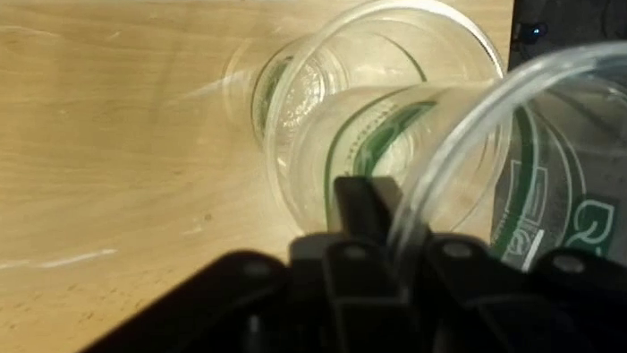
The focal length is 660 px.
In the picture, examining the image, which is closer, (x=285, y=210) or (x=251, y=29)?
(x=251, y=29)

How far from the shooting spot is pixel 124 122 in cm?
29.8

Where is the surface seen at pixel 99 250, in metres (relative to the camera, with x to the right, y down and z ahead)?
(-0.103, 0.036, 0.308)

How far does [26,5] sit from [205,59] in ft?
0.26

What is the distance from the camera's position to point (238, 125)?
321 mm

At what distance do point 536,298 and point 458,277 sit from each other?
16mm

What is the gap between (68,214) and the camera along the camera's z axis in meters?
0.30

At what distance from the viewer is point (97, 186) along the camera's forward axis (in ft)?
0.99

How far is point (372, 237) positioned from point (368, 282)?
27 millimetres

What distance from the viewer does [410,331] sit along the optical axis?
9.5 cm

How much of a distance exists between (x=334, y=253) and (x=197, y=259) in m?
0.22

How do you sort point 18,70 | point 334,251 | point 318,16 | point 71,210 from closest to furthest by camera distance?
point 334,251, point 18,70, point 71,210, point 318,16

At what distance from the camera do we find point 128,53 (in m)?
0.29

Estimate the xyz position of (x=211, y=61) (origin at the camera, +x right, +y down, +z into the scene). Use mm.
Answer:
(-48, -54, 308)

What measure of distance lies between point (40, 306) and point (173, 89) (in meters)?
0.12

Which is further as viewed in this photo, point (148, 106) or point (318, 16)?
point (318, 16)

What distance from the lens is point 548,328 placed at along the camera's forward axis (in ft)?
0.32

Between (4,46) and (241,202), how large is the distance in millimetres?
130

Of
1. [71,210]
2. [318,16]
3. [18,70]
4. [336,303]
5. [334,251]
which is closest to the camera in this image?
[336,303]

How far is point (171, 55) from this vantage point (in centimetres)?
30.0

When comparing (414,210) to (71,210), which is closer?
(414,210)

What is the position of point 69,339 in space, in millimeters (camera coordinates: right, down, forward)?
(-120, 80, 313)

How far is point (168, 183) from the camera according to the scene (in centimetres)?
31.4
